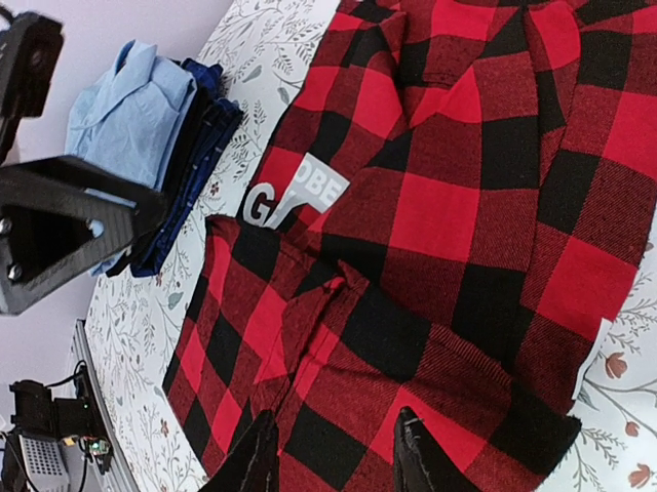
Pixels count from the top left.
Prompt: Someone facing the camera is told to glance toward the light blue shirt located at <126, 120>. With 12 o'clock straight ahead, should they glance nearer 3 o'clock or 9 o'clock?
Response: 3 o'clock

Prompt: Want the light blue shirt located at <126, 120> farther from the image centre? Push it from which side, right or left?
Response: Right

